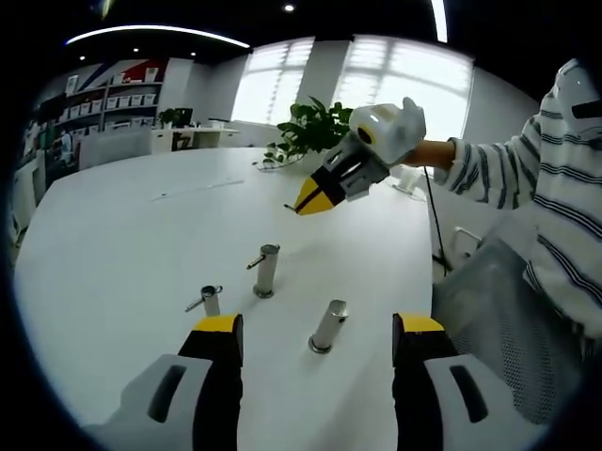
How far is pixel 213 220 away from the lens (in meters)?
0.345

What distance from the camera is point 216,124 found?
9.839 feet

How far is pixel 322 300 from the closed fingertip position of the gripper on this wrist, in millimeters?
136

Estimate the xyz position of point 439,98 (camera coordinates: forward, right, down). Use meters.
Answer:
(1.656, 1.513, -1.591)

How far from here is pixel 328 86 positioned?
2298 millimetres

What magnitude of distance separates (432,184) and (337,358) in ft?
7.801

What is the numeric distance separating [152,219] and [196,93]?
5395 millimetres

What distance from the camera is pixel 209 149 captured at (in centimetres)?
94.3

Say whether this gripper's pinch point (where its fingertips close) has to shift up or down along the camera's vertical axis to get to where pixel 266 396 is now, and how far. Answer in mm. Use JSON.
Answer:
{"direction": "down", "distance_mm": 85}

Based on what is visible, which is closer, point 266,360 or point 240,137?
point 266,360

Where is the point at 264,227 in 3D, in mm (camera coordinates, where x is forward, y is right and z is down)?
(370, -94, -4)

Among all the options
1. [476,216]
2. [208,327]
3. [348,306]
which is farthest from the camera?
[476,216]

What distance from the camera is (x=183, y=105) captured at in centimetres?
336.9

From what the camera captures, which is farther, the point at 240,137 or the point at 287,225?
the point at 240,137

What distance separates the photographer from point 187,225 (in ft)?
1.006

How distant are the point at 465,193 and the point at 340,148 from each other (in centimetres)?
21.8

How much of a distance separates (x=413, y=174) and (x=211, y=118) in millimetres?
3635

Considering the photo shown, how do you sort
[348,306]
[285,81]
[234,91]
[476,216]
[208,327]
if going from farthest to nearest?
[234,91]
[285,81]
[476,216]
[348,306]
[208,327]

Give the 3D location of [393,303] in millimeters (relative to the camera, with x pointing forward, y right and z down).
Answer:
(268, 119, 111)

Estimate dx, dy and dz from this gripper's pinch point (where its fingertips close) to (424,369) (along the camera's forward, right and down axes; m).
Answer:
(-0.062, 0.038, -0.005)

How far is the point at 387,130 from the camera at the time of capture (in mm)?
174

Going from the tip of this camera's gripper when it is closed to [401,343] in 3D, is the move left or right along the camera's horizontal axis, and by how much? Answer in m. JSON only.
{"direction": "right", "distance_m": 0.039}

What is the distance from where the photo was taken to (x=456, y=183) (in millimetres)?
248

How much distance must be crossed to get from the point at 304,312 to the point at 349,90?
2.846 metres

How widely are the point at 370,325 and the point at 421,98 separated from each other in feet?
8.643

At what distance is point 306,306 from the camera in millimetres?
231

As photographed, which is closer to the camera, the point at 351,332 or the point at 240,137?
the point at 351,332
